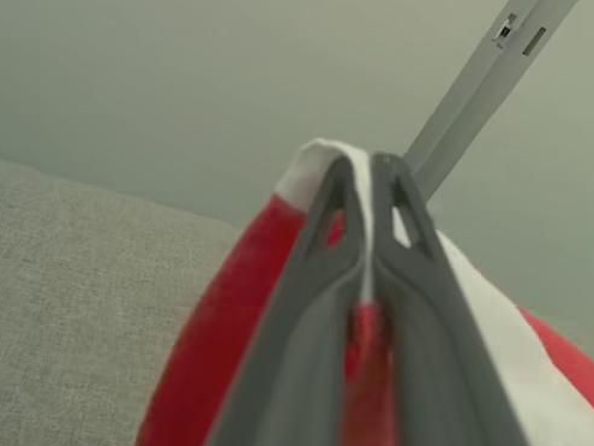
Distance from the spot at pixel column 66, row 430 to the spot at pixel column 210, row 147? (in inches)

approximately 16.3 inches

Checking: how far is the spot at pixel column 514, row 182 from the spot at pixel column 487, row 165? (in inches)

approximately 1.8 inches

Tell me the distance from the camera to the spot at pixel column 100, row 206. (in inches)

approximately 11.9 inches

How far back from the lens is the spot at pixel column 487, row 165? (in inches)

approximately 25.9 inches

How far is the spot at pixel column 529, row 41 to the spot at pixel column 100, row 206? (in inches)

approximately 17.8 inches

